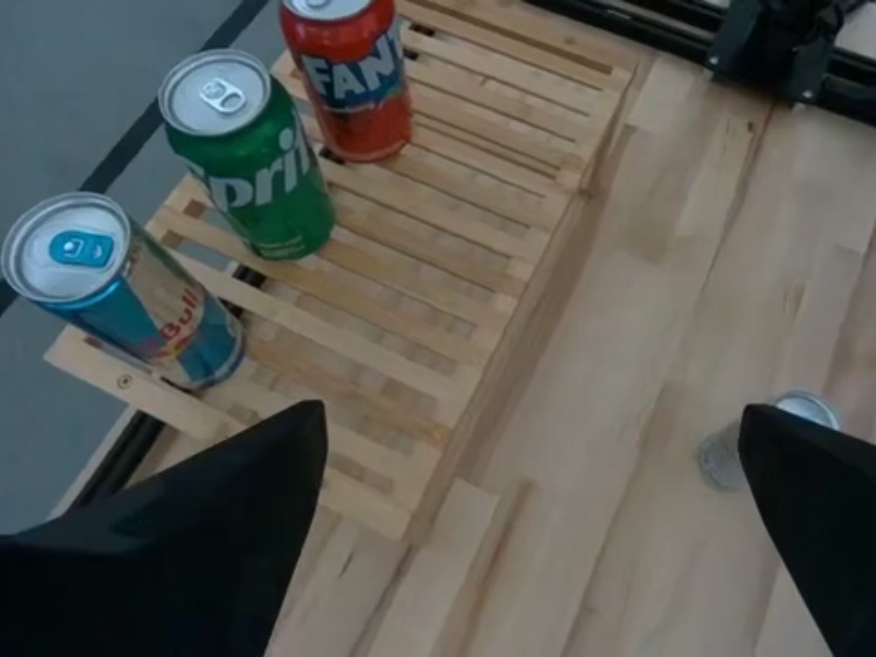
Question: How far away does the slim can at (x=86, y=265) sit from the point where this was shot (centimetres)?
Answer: Roughly 24.1 cm.

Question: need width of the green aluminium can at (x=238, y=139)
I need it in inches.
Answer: Roughly 2.3 in.

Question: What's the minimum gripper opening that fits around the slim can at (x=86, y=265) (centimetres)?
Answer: Roughly 5.0 cm.

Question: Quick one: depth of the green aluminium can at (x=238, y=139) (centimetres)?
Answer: Roughly 28.4 cm.

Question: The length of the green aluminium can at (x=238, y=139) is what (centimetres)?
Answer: Roughly 12.5 cm.

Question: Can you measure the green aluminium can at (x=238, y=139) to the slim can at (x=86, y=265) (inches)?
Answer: Roughly 3.5 in.

